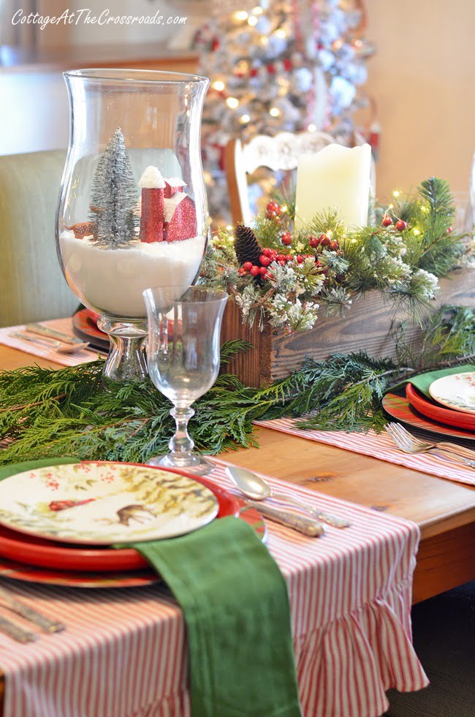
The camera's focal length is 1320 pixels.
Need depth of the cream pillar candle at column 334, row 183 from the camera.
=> roughly 1.801 meters
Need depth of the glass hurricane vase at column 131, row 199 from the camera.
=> roughly 1.561 meters
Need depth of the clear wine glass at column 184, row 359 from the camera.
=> roughly 1.365 meters
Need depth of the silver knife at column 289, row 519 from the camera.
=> roughly 1.270 meters
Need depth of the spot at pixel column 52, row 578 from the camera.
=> roughly 1.145 meters
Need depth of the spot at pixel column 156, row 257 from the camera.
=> roughly 1.578 meters
